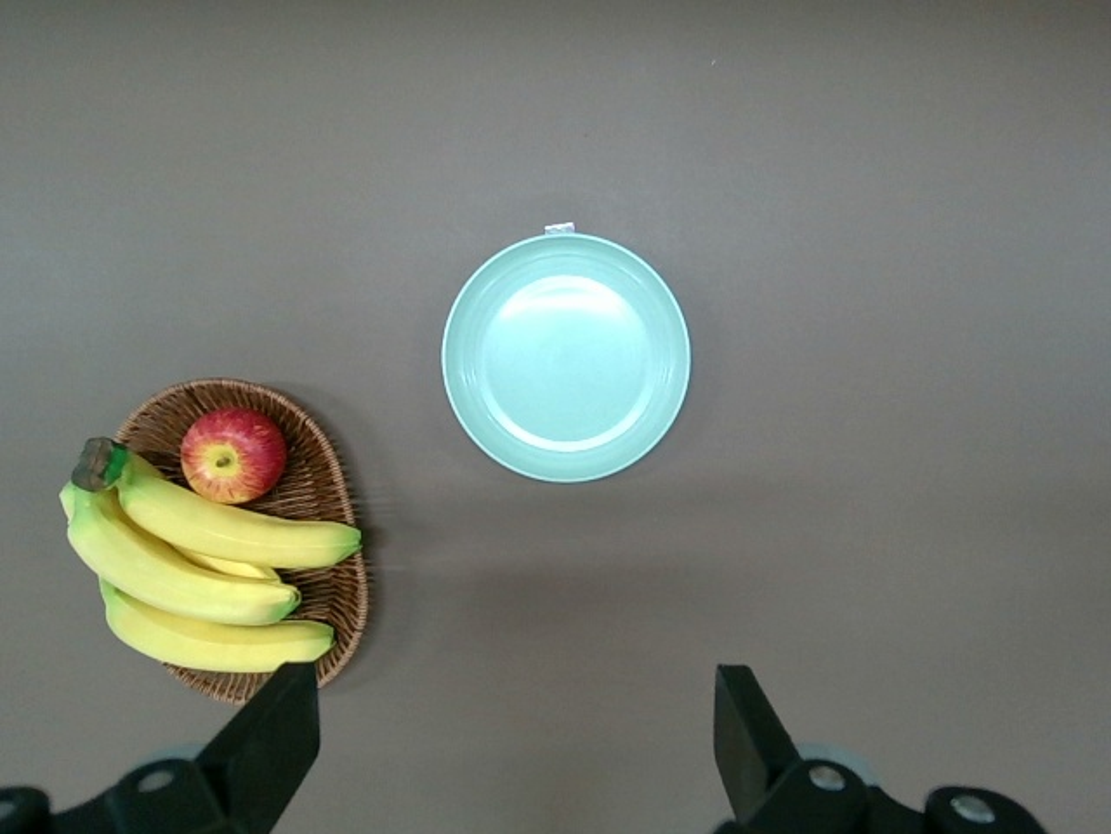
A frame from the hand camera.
The real width of the plate at pixel x=565, y=357 is roughly 197 millimetres.
The direct distance between the plate at pixel x=565, y=357 and the wicker basket at pixel x=309, y=490 works out to 240 millimetres.
